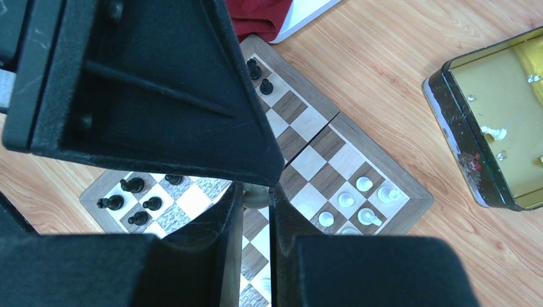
Input: When you look at this picture and think about how far things are from the camera, which would you say is nearer, the spot at pixel (x=319, y=120) or the spot at pixel (x=231, y=102)?
Output: spot at pixel (x=231, y=102)
Input: When you look at this picture and think about how far things are from the camera, which would you say is nearer, the spot at pixel (x=512, y=220) or the spot at pixel (x=153, y=262)?
Output: spot at pixel (x=153, y=262)
Input: When you look at this picture and think about how far things are from the camera, which would you say is nearer, the spot at pixel (x=278, y=49) or the spot at pixel (x=164, y=14)?
Output: spot at pixel (x=164, y=14)
